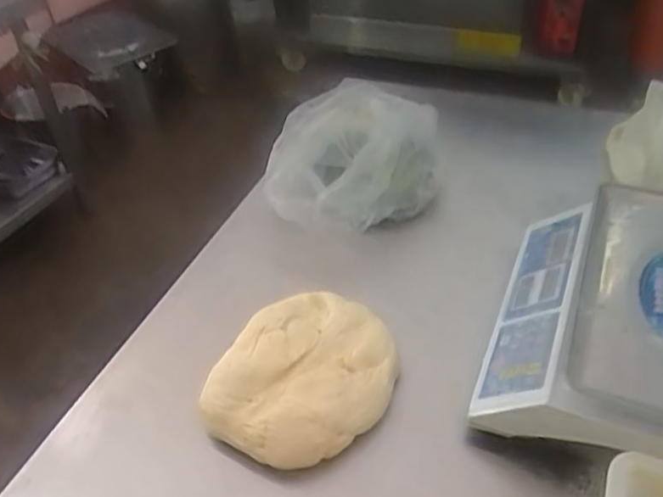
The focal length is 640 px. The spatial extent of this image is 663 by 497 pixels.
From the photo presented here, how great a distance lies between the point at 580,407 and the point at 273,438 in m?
0.301

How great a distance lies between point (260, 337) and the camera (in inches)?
28.81

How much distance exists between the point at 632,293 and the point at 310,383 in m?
0.356

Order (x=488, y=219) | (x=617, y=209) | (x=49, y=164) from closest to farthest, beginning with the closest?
(x=617, y=209)
(x=488, y=219)
(x=49, y=164)

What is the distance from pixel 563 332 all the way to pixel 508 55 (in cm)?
220.4

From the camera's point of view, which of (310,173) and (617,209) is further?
(310,173)

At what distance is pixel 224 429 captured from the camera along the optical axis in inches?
26.63

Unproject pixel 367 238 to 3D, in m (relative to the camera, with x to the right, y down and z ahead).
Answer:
(0.053, -0.014, 0.947)

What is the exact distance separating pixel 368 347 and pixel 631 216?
34.7 centimetres

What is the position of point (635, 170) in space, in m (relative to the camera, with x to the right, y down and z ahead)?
(0.428, -0.109, 0.894)

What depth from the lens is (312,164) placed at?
105.1cm

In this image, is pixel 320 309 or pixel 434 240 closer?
pixel 320 309

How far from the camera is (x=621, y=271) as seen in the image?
27.12 inches

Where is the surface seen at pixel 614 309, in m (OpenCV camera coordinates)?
(0.291, 0.063, 0.655)

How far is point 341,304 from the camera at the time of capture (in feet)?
2.570

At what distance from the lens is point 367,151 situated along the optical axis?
3.151 ft

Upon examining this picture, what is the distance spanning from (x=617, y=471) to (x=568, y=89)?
2.260 meters

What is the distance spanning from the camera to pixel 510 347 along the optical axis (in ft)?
2.283

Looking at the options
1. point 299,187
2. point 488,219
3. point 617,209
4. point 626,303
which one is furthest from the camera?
point 299,187

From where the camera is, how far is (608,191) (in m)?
0.796

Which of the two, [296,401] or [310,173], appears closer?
[296,401]

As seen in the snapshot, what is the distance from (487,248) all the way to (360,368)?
0.279 meters

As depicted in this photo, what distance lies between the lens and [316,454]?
2.122ft
